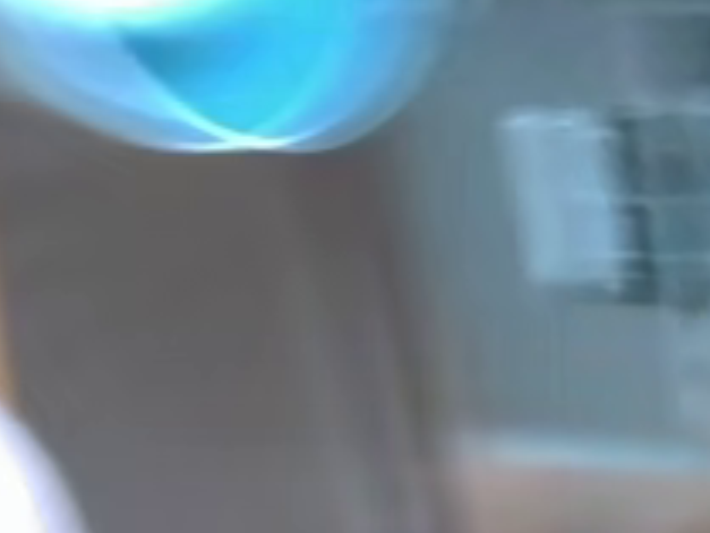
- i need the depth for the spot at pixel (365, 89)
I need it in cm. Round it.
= 26
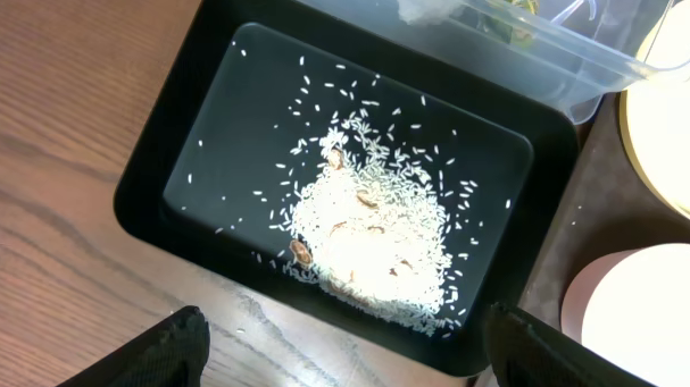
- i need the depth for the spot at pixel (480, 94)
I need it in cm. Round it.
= 26
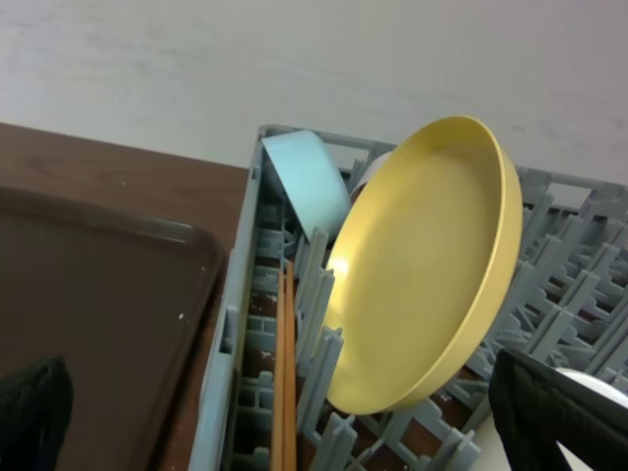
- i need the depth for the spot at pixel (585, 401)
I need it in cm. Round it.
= 8
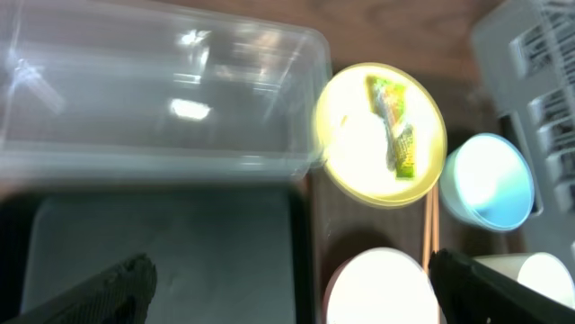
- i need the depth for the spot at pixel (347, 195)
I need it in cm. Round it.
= 36
